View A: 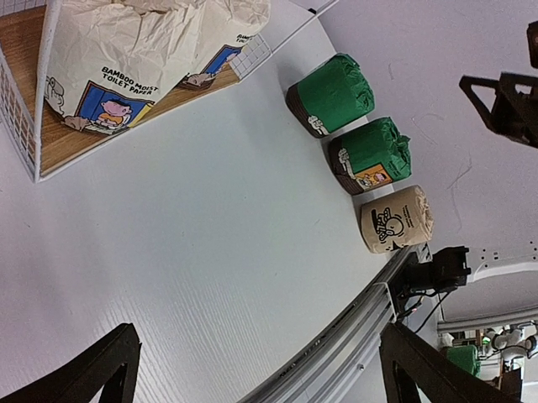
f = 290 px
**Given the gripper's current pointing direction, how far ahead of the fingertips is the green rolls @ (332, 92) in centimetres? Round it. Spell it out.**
Thirty-eight centimetres.

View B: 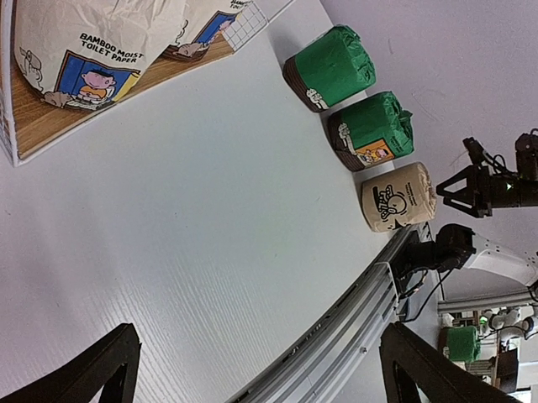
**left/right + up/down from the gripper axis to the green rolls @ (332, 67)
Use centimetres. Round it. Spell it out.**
Right: ten centimetres, then up: ten centimetres.

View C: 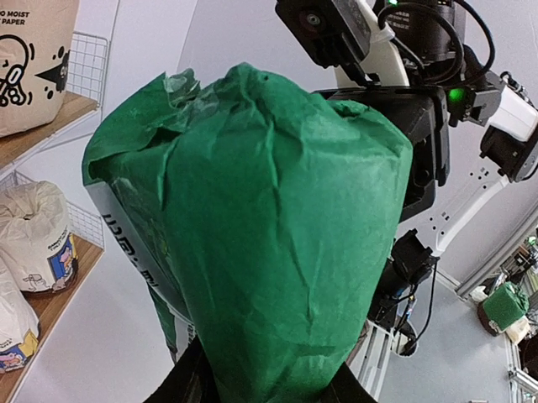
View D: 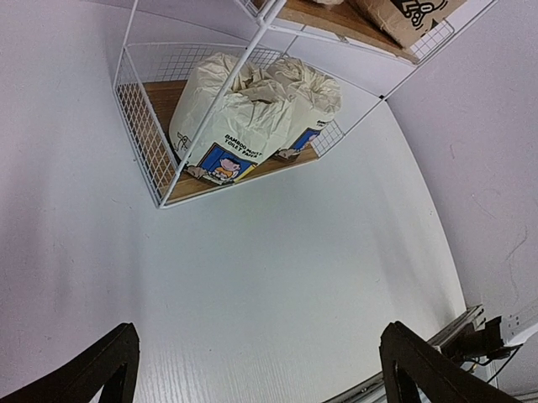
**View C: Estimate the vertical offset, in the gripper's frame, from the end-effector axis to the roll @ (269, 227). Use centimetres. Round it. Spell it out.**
Up: six centimetres.

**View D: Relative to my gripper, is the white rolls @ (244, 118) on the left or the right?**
Left.

